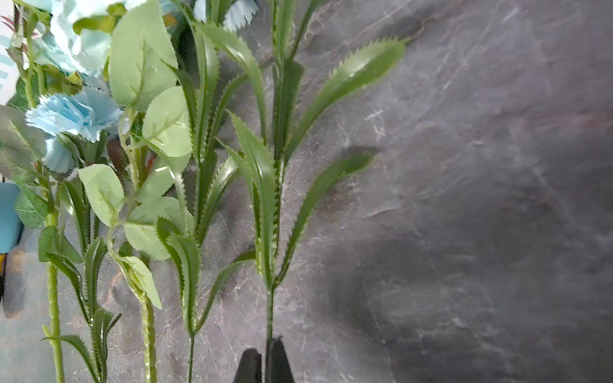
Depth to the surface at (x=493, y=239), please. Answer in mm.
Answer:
92mm, roughly.
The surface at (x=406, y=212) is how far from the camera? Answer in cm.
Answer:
The surface at (x=406, y=212) sits about 10.5cm away.
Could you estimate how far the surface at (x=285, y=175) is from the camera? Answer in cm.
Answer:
13.3cm.
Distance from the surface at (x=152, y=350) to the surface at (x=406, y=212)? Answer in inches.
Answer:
About 5.8in apart.
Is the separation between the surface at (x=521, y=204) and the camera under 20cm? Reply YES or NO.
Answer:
YES.
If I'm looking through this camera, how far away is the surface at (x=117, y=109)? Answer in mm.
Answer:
196mm.
